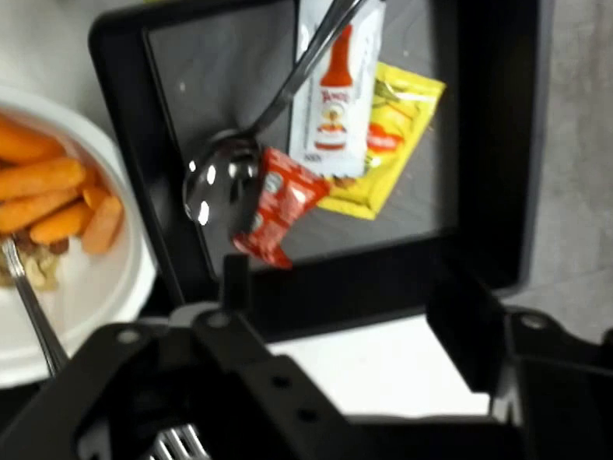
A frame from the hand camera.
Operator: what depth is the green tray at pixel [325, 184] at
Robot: not in this picture
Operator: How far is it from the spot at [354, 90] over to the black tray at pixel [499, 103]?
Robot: about 2.4 inches
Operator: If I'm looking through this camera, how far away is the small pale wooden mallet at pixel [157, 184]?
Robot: small pale wooden mallet not visible
